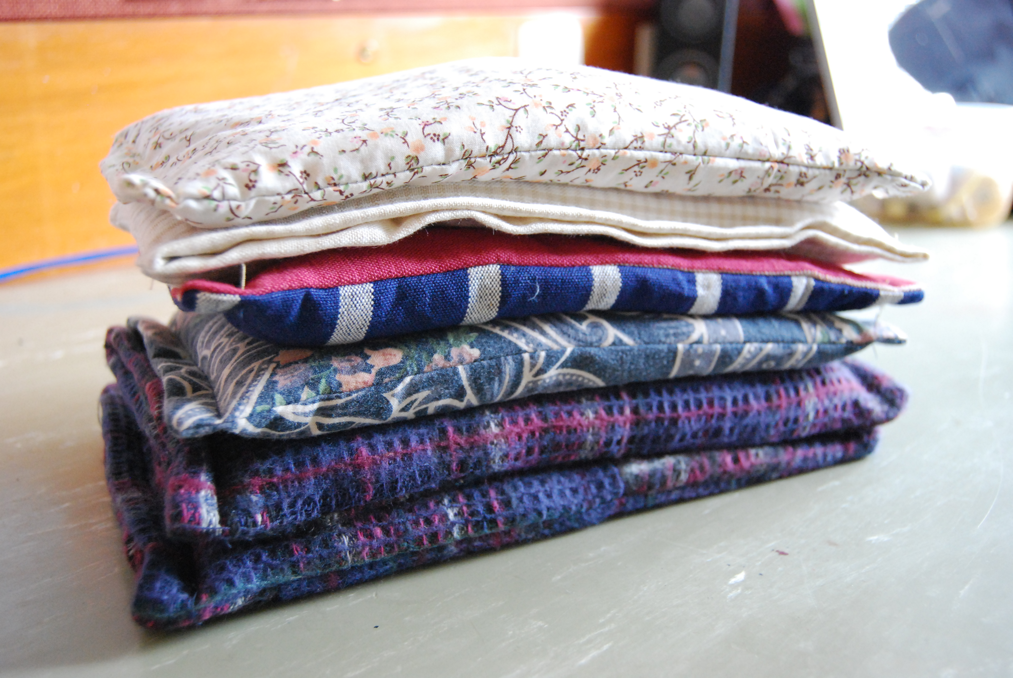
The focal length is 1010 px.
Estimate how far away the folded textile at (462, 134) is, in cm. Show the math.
Endpoints: (100, 161), (840, 129)
True span ≈ 28.1 cm
Span in the image = √((840 − 100)² + (161 − 129)²) = 741 px
Distance = focal length × true span ÷ span in the image = 1010 × 28.1 ÷ 741 = 38.3 cm
